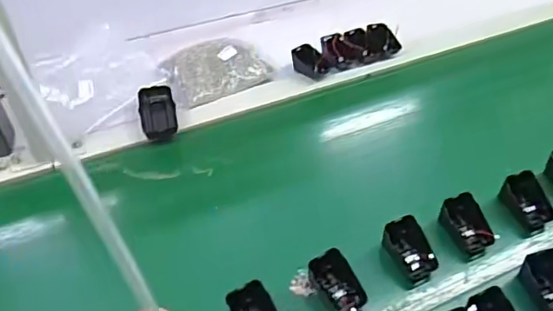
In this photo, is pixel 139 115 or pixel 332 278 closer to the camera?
pixel 332 278

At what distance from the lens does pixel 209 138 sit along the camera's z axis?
28.43 inches

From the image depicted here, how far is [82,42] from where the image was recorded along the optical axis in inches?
33.46

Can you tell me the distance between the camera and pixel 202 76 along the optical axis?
0.810 meters

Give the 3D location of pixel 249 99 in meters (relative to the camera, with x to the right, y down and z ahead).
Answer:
(-0.042, -0.088, 0.786)

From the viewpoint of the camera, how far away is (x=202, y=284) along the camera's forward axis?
705 mm

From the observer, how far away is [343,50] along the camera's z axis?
0.862 m

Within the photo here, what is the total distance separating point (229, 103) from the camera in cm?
77.4

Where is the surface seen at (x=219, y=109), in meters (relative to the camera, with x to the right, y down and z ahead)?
(-0.087, -0.071, 0.764)

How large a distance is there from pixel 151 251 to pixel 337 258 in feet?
0.927

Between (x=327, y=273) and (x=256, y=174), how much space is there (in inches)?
8.18

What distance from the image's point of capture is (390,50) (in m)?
0.874

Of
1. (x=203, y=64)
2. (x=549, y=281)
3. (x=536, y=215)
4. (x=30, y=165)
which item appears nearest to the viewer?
(x=549, y=281)

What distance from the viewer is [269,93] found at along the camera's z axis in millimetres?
798

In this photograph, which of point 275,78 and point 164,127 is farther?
point 275,78

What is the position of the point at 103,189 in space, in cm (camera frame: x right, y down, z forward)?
(-23.6, 4.7, 68.5)

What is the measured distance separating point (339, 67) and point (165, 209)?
14.96 inches

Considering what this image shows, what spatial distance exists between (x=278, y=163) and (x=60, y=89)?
0.382 m

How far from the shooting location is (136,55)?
0.933 m

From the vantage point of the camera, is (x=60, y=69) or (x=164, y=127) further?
(x=60, y=69)

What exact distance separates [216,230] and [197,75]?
0.260m

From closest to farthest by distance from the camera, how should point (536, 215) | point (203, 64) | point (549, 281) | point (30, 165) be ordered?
point (549, 281) < point (536, 215) < point (30, 165) < point (203, 64)

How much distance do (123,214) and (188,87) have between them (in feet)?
0.753
